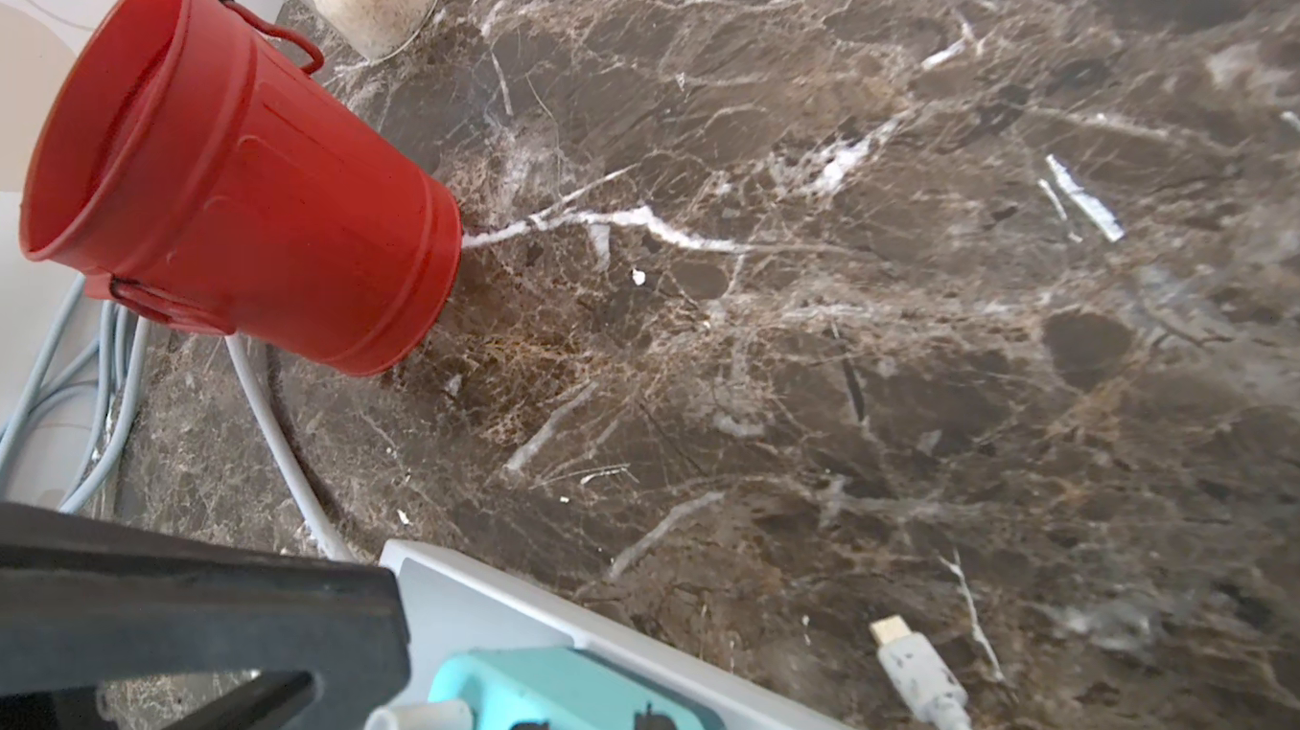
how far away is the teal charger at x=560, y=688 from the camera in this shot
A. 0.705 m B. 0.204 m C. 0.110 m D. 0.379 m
C
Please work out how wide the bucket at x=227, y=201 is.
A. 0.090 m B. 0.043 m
A
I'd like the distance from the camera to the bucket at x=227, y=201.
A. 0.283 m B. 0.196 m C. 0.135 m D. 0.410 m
B
